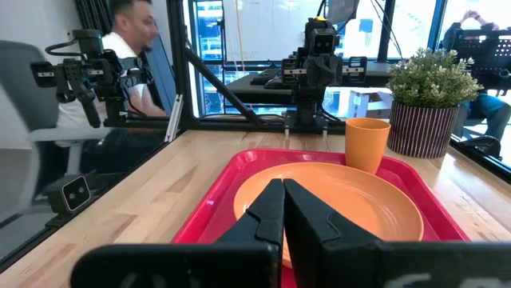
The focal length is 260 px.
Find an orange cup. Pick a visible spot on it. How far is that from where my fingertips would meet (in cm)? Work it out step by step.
Where the fingertips would meet: at (283, 189), depth ~ 10.9 cm
Orange cup: at (368, 130), depth ~ 45.4 cm
Ahead = object depth - fingertip depth = 45.4 - 10.9 = 34.5 cm
Right of the fingertips ~ 18.3 cm
Down from the fingertips ~ -4.4 cm
Straight-line distance = sqrt(ahead**2 + right**2 + down**2) = sqrt(34.5**2 + 18.3**2 + (-4.4)**2) = 39.3 cm
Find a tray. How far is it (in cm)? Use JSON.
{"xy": [211, 219], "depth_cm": 38.2}
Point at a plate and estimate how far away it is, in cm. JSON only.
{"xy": [370, 201], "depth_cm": 40.2}
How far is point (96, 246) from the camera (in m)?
0.33
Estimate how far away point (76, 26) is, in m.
2.54
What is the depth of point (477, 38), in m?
2.06
